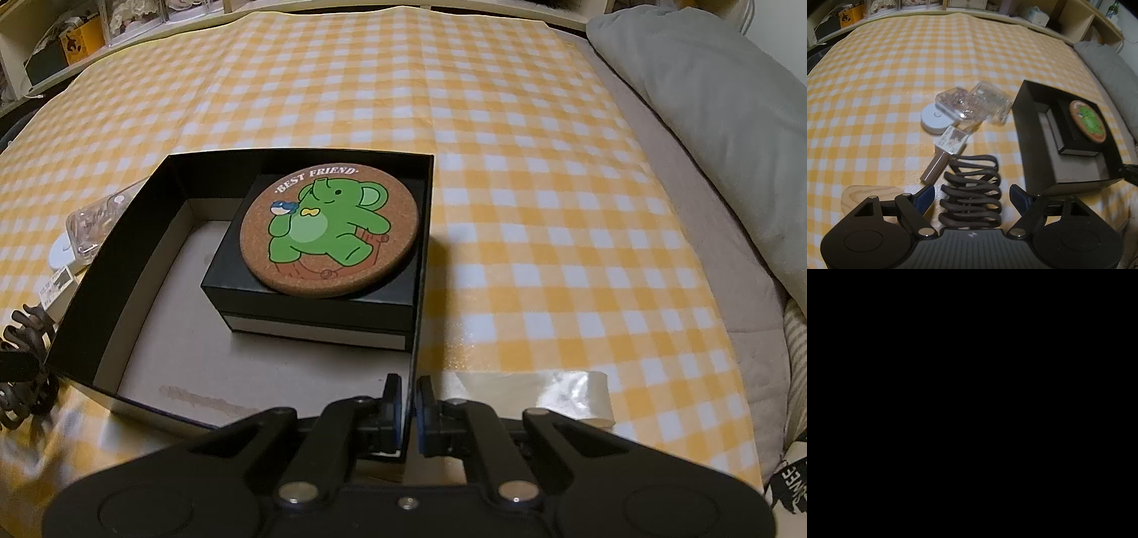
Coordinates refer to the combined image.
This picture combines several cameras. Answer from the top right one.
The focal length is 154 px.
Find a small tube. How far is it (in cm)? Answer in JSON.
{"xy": [934, 168], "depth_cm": 18.3}
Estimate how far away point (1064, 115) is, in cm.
22.7
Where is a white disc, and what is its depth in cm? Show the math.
Location: (934, 119)
Edges: (924, 130), (941, 112)
Apparent size = √((941 − 924)² + (130 − 112)²) = 25 px
Actual size ≈ 3.7 cm
Depth = focal length × actual size ÷ apparent size = 154 × 3.7 ÷ 25 = 22.8 cm
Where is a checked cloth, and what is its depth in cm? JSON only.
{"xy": [889, 72], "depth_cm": 25.7}
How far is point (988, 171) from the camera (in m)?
0.154
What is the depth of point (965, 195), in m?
0.141
